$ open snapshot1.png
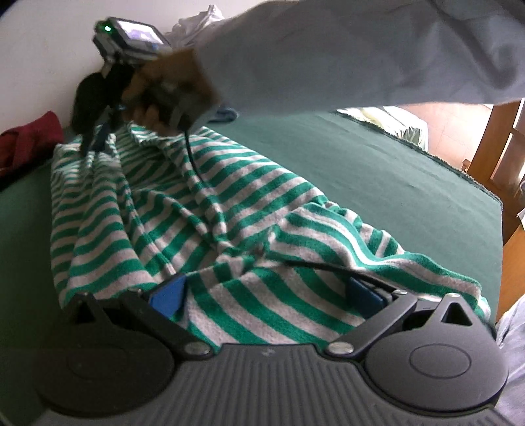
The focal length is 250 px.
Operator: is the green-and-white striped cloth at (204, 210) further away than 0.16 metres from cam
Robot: yes
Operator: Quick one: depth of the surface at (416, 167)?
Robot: approximately 0.328 metres
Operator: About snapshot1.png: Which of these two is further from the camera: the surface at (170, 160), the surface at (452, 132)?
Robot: the surface at (452, 132)
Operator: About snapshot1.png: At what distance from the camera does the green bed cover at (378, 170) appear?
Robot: approximately 0.302 metres
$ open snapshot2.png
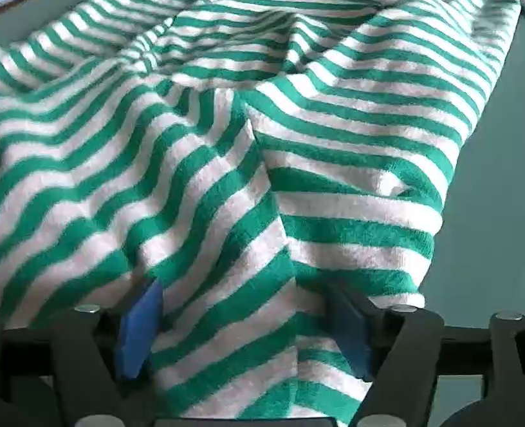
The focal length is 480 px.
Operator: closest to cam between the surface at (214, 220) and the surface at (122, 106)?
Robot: the surface at (214, 220)
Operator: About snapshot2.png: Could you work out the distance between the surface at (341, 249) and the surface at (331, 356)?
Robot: approximately 0.041 metres
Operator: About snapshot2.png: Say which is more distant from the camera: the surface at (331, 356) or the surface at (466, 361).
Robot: the surface at (331, 356)
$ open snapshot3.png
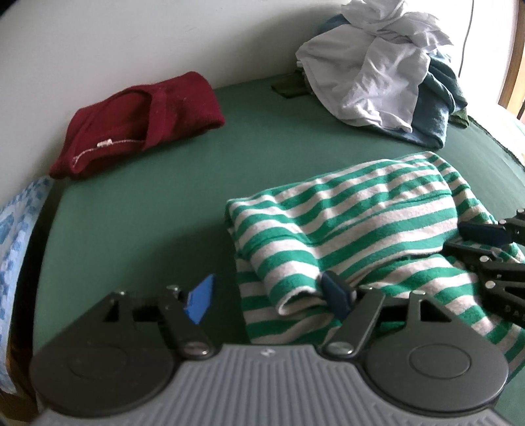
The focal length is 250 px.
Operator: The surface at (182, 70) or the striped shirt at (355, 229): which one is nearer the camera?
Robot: the striped shirt at (355, 229)
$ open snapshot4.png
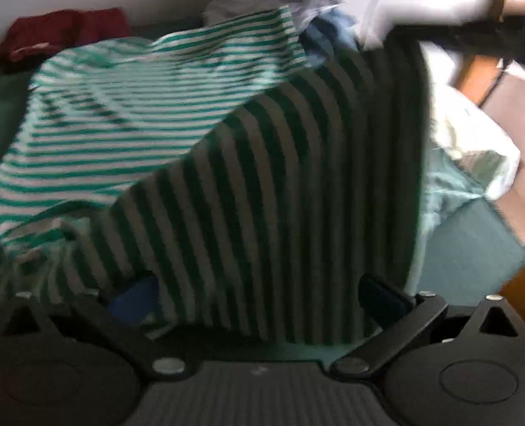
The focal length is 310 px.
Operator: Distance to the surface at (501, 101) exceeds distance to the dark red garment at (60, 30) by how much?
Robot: approximately 1.107 metres
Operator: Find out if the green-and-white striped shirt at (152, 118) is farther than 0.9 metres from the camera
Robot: no
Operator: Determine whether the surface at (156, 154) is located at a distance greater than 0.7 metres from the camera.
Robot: no
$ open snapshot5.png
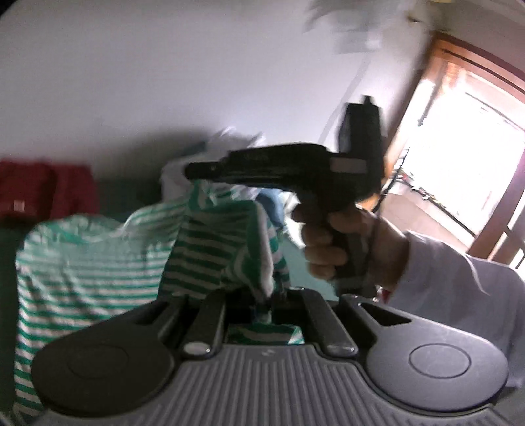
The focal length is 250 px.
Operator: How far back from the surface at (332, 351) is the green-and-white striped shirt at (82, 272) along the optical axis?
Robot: approximately 0.247 metres
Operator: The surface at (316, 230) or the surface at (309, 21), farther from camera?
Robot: the surface at (309, 21)
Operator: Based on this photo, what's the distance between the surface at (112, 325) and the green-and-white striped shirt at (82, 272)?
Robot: approximately 0.358 metres
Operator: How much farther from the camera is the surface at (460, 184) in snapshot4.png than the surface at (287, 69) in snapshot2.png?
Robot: 0.171 metres
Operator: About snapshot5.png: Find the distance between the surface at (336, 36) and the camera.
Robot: approximately 0.682 metres
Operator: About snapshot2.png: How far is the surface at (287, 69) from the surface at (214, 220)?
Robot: approximately 0.115 metres
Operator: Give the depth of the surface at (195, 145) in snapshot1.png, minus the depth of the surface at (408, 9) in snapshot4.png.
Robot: -0.592 metres
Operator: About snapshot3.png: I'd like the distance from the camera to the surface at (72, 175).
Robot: approximately 0.279 metres
